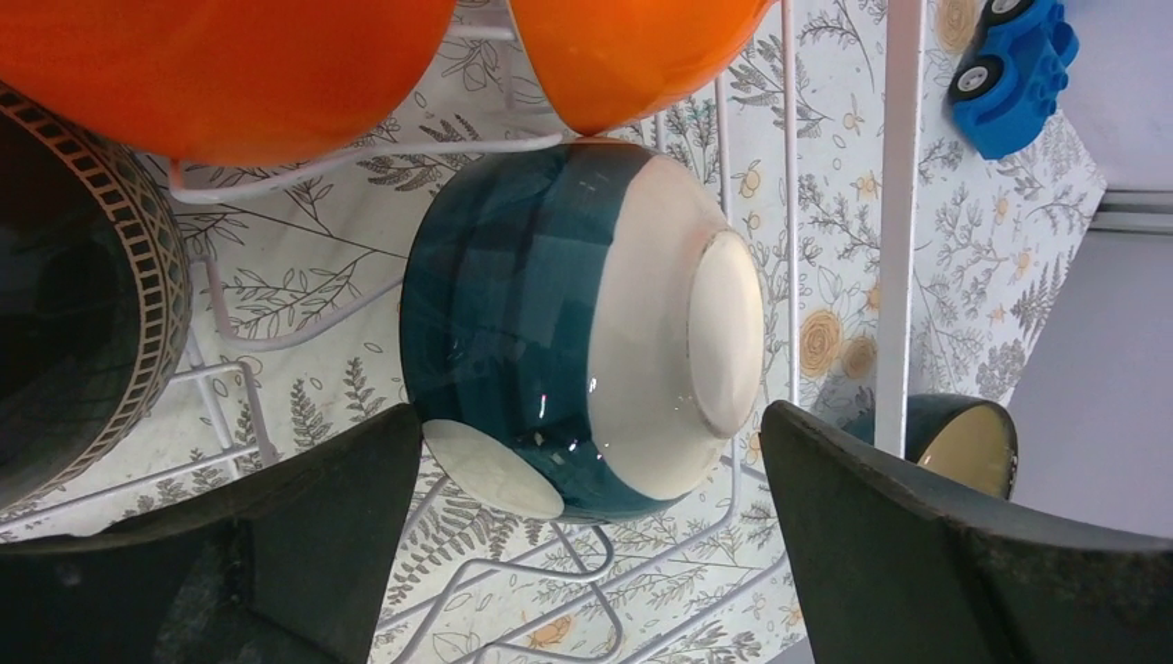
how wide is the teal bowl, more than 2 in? yes
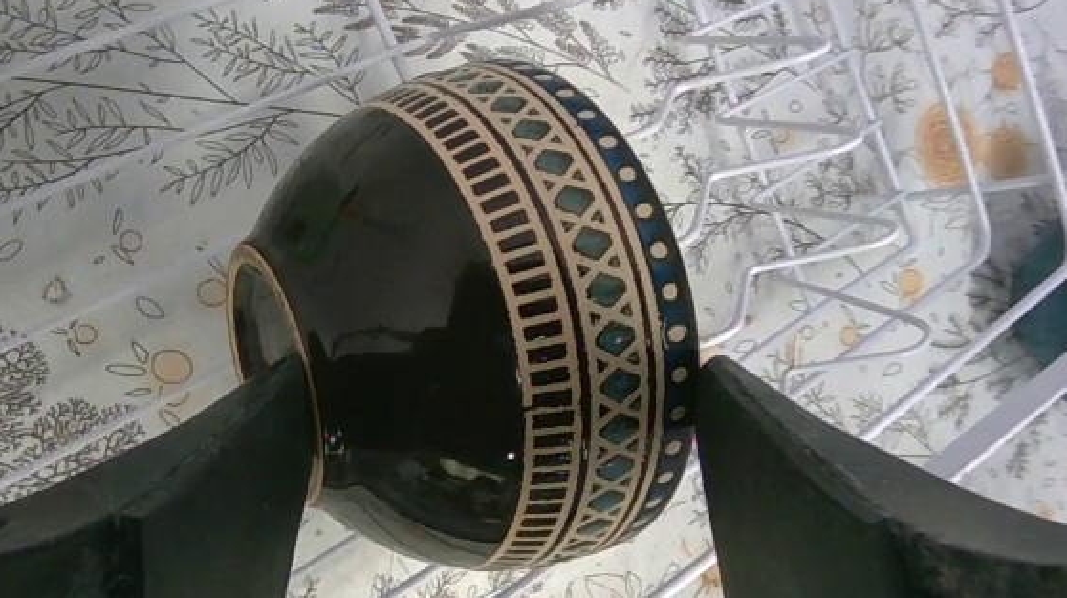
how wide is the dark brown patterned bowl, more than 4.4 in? no
